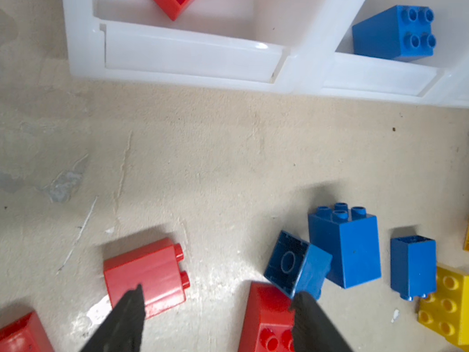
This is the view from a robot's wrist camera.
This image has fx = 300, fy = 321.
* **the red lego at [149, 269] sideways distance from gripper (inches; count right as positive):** -1.5
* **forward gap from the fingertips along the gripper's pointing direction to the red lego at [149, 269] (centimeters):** 5.4
